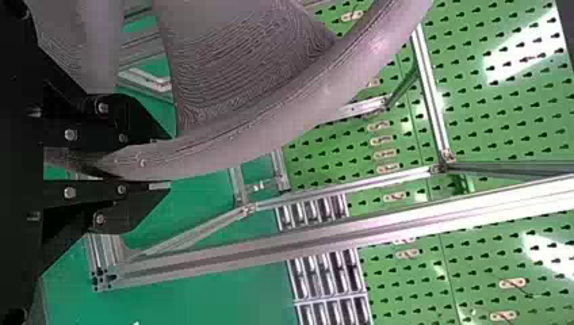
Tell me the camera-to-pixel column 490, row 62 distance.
0.948 metres
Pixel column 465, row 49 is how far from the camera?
0.959 metres
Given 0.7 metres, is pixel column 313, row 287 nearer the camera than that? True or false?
false
